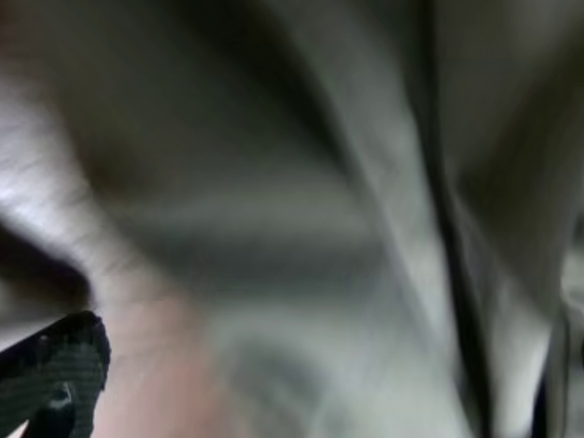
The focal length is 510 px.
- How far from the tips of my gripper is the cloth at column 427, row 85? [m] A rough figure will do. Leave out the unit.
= 0.07
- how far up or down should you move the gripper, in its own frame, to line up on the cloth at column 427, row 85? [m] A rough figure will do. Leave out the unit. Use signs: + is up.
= 0.03
